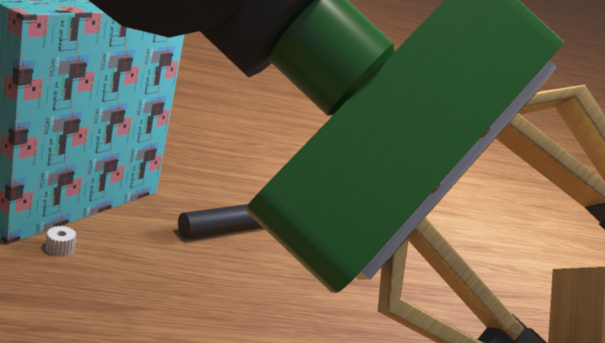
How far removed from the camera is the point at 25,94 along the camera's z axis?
501 millimetres

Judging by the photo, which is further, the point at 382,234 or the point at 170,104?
the point at 170,104

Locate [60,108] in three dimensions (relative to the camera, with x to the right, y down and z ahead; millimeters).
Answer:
(-200, -52, 536)

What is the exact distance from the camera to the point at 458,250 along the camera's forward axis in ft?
2.460

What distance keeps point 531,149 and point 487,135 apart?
2.4 cm

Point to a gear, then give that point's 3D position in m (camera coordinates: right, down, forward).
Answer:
[60,241], at (-0.206, 0.059, 0.550)

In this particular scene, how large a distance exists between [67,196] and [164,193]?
0.421 feet

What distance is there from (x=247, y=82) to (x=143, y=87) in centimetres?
50.9

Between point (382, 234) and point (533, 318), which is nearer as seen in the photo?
point (382, 234)

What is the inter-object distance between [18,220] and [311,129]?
51.1cm

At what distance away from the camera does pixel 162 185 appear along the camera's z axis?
0.711 metres

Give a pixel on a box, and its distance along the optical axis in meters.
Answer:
(60,110), 0.537 meters

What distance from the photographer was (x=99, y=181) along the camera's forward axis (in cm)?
61.2

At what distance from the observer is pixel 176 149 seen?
0.801 meters

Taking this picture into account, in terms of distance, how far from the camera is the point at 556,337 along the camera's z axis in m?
0.299

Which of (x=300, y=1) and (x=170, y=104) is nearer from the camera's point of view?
(x=300, y=1)

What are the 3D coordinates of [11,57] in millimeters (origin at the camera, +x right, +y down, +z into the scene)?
(-220, -86, 489)

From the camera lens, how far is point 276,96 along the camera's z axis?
3.534 feet

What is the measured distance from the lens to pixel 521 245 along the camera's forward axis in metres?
0.802
